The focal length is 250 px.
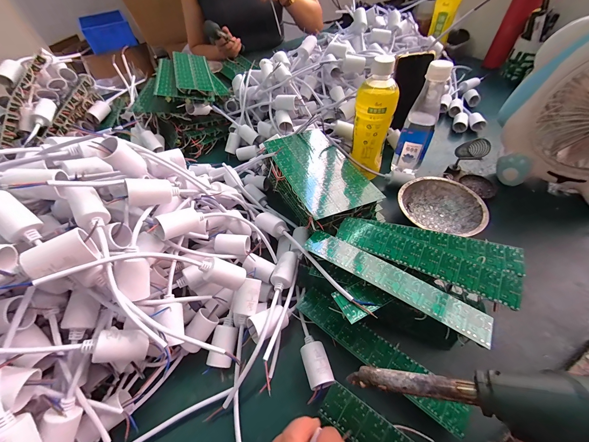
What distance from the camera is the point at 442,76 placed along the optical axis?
0.356 m

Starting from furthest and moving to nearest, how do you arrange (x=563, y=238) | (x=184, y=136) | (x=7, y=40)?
(x=7, y=40) > (x=184, y=136) > (x=563, y=238)

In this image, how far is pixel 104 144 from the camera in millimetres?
260

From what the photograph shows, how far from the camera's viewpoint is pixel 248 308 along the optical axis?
292 millimetres

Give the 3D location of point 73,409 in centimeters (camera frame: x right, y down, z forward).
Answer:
(-20.3, 17.3, 22.7)

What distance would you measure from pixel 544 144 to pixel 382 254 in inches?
16.94

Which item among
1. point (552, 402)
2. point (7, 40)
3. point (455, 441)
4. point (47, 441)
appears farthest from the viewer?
point (7, 40)

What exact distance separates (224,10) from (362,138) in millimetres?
869

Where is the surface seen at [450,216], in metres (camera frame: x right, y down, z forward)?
(0.265, -0.008, 0.420)

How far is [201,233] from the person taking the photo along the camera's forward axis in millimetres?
334

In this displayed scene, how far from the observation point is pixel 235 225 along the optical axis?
1.134ft

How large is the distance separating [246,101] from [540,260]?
1.956 feet

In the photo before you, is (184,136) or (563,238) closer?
(563,238)

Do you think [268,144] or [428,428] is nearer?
[428,428]

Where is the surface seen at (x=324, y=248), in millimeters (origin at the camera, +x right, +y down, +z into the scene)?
(37, 34, 306)

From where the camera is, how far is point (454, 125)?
1.875 feet

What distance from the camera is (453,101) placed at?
2.007ft

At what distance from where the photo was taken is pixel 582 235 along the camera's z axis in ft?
1.284

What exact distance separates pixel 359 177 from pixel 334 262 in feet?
0.501

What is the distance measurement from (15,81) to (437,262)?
736 millimetres

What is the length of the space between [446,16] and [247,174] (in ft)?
2.371

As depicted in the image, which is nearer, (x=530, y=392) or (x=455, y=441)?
(x=530, y=392)

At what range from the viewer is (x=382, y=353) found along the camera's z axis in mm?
286
